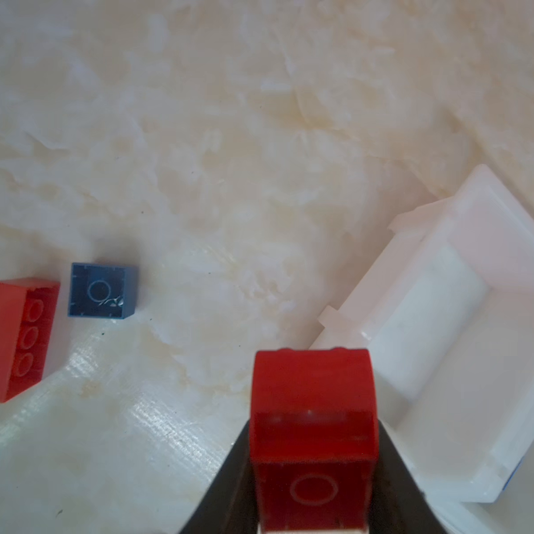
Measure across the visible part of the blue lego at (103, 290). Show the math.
Real span ≈ 3.1 cm
Endpoints: (102, 317), (105, 265)
Apparent span = √((105 - 102)² + (317 - 265)²) = 52 px
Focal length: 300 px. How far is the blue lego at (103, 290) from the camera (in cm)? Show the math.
Depth = focal length × real span / apparent span = 300 × 3.1 / 52 = 17.9 cm
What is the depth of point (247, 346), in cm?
22.9
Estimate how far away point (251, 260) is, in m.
0.23
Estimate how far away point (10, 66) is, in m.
0.20
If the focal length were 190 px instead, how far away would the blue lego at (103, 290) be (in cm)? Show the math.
Depth = focal length × real span / apparent span = 190 × 3.1 / 52 = 11.3 cm
